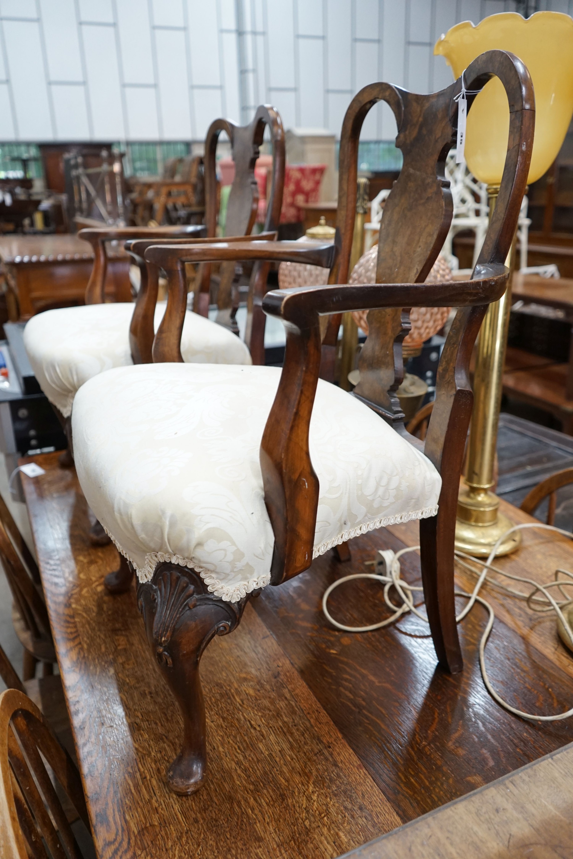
The chair back upright at x=423, y=208 has a depth from the camera of 48.4 in.
The white paper price tag at x=461, y=130 has a depth from the camera of 45.1 in.
The curved armrest at x=387, y=294 has a depth from the camera of 38.9 in.
The surface at x=418, y=714 has a depth from the camera of 46.3 in.
The surface at x=273, y=705 has a depth from the camera of 47.2 in.
